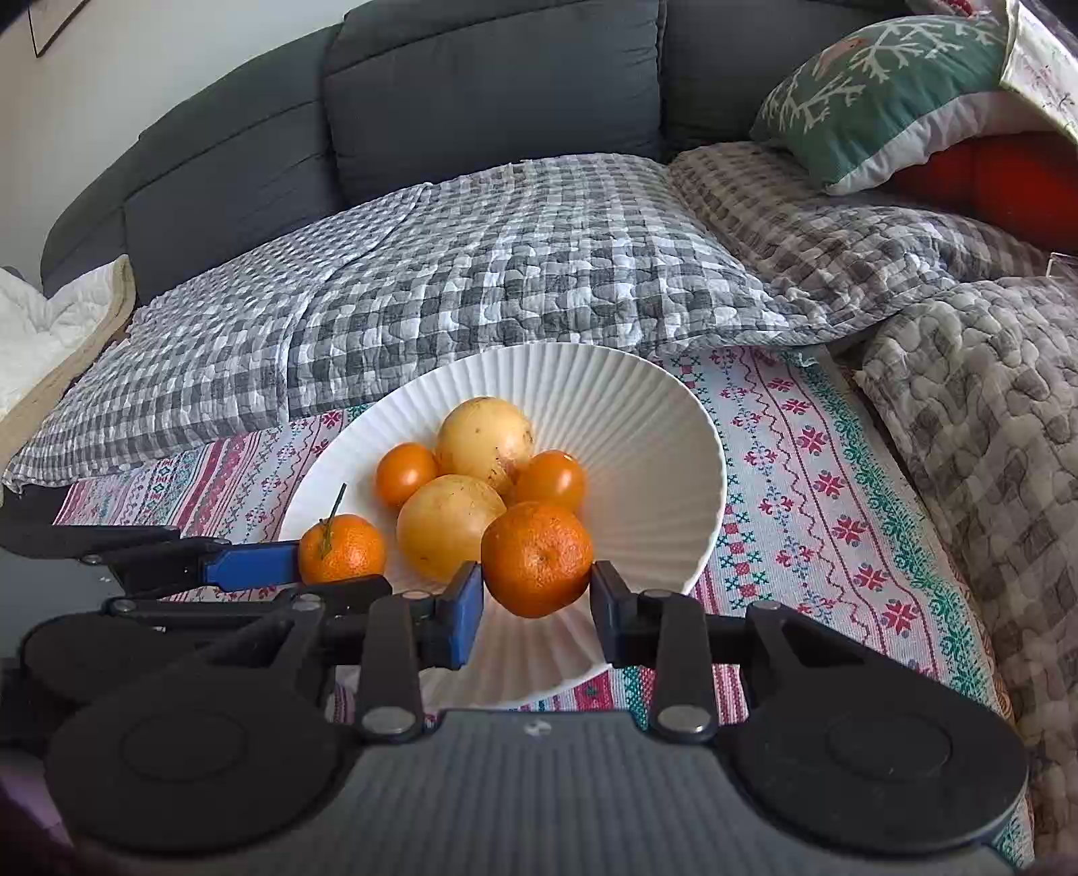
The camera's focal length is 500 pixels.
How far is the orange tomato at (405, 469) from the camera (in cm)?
25.4
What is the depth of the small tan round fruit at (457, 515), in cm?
21.8
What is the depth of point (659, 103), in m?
0.605
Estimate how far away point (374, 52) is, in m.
0.618
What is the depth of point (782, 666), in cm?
6.5
